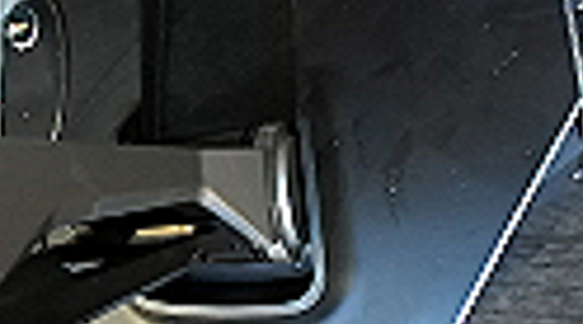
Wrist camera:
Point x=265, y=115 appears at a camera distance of forty-five centimetres.
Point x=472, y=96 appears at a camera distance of thirty-eight centimetres.
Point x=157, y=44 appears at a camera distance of fifty centimetres.
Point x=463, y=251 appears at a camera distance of thirty-six centimetres.
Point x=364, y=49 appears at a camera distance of forty centimetres.
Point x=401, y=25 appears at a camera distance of forty centimetres.
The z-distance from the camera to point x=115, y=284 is seventeen centimetres.
